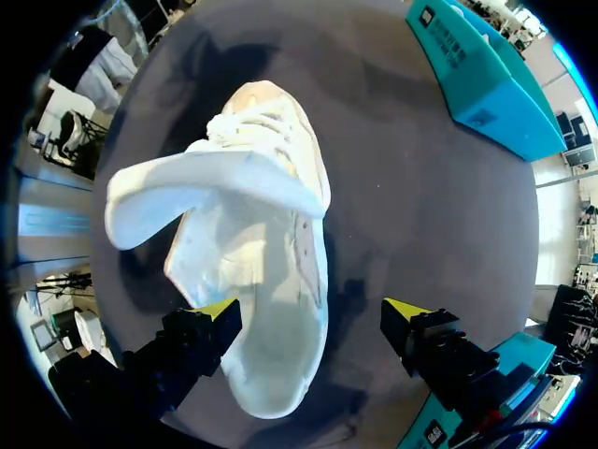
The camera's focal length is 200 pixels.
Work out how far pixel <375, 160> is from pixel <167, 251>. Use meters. 0.273 m
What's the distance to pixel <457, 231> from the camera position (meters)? 0.209 m
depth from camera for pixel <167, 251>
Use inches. 7.7 in
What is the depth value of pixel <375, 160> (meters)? 0.207 m
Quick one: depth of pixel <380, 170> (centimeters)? 20.7 cm
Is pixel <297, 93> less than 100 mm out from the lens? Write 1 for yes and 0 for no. 0
